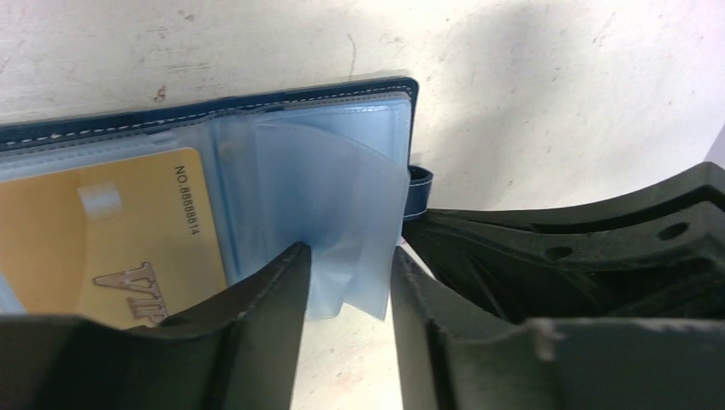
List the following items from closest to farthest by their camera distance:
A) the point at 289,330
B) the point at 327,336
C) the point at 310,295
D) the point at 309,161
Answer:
the point at 289,330
the point at 309,161
the point at 310,295
the point at 327,336

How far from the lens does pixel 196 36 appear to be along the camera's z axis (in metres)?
0.104

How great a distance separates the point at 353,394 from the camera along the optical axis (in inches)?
9.98

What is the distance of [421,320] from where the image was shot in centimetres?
7.5

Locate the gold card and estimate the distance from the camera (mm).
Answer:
(103, 240), 106 mm

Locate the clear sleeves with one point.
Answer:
[342, 196]

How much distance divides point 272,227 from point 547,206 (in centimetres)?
23.3

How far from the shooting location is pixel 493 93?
0.188m

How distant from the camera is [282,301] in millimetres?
100

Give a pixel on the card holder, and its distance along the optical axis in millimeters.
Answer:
(214, 104), 113 millimeters

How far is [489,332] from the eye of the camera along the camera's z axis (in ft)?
0.218

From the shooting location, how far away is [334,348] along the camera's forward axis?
215 mm

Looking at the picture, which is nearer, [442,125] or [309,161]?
[309,161]

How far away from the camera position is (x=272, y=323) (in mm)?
89

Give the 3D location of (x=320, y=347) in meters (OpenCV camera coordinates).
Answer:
(-0.023, 0.077, 0.207)

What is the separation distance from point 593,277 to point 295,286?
0.097 meters

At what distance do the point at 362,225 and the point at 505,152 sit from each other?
0.396 ft

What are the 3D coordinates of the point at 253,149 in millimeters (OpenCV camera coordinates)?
(-34, -19, 118)

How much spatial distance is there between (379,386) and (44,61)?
0.263 m

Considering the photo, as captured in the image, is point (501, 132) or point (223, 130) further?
point (501, 132)
